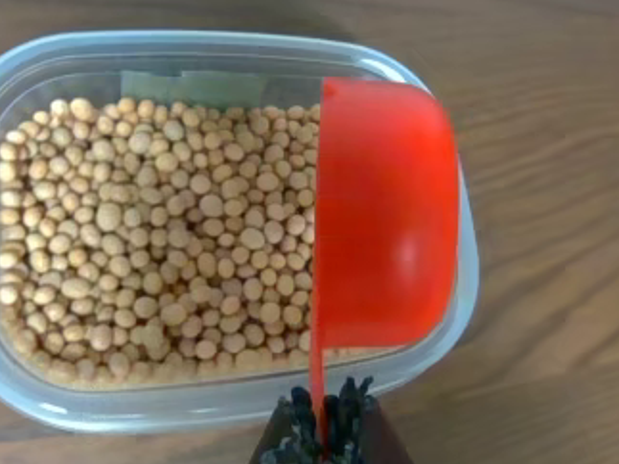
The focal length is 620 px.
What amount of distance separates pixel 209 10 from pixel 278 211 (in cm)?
12.6

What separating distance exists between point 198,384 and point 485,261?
16.8 cm

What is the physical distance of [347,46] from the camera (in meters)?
0.216

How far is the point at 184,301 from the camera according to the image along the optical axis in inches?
7.64

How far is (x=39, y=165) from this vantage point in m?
0.194

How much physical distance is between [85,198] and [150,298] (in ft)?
0.126

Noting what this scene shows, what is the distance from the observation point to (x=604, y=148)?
13.39 inches

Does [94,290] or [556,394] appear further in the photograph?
[556,394]

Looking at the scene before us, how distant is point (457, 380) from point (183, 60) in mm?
177

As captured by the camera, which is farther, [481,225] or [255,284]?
[481,225]

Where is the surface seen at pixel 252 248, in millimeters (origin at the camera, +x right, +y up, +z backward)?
(-19, -5, -205)

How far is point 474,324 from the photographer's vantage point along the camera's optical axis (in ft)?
0.937

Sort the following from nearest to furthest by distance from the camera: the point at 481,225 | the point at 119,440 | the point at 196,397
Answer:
the point at 196,397 < the point at 119,440 < the point at 481,225

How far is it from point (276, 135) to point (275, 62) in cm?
2.6

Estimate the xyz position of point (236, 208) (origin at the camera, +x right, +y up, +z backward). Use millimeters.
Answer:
(-24, 8, -208)

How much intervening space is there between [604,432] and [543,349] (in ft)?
0.158

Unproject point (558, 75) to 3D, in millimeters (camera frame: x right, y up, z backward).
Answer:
(139, 87, -344)

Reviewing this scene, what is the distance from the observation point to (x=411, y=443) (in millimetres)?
261

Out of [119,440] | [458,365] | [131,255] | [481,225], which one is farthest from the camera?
[481,225]

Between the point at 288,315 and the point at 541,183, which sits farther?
the point at 541,183

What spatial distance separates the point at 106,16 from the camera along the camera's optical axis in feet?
0.890

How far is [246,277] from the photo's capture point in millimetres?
203

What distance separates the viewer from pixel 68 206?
0.195 metres
